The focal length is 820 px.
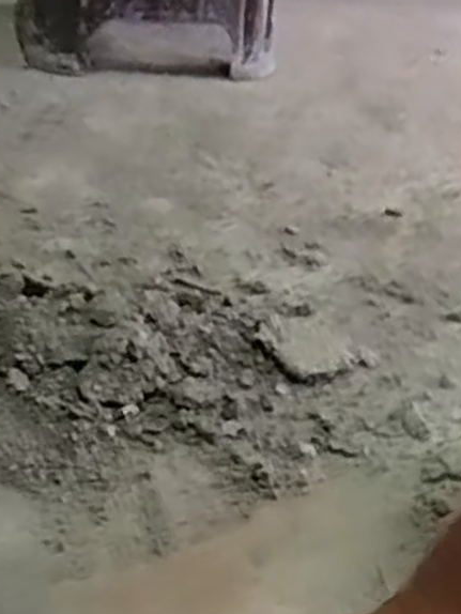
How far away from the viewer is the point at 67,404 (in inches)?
25.56

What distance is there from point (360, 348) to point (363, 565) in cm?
26.2

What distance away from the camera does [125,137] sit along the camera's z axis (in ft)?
3.917

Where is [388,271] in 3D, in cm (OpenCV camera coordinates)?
(17.6, -3.8, 94.9)

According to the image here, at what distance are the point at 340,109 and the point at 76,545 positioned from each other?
1074mm

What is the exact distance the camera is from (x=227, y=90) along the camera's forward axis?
1412mm

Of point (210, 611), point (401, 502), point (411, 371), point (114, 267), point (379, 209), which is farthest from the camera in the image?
point (379, 209)

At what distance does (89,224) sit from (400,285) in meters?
0.354

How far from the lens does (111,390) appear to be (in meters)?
0.664

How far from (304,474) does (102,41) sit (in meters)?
0.991

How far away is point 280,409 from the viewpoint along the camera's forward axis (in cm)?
69.7

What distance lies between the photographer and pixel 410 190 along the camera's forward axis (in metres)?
1.143

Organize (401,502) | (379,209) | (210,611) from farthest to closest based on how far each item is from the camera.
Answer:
(379,209)
(401,502)
(210,611)

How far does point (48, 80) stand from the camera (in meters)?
1.328

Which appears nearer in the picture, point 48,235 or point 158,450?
point 158,450

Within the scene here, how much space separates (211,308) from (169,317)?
0.182 ft

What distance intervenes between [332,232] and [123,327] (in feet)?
1.254

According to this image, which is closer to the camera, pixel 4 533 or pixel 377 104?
pixel 4 533

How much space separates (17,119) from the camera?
118.4 cm

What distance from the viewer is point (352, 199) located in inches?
43.62

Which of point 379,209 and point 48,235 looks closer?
point 48,235

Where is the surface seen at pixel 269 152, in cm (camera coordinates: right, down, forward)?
(5.5, -22.5, 124.6)

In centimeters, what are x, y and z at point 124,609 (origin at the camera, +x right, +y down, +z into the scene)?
(-6.7, 19.3, 50.6)
